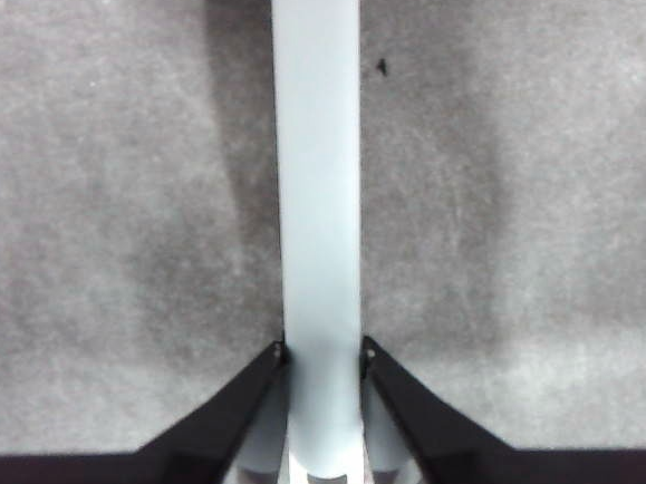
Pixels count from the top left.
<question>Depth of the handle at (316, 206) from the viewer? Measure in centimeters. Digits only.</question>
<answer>11.0</answer>
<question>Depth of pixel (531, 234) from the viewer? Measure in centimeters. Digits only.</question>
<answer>13.2</answer>
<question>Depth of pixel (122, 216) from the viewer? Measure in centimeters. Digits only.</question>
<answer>13.1</answer>
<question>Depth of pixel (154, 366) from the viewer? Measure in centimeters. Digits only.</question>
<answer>13.3</answer>
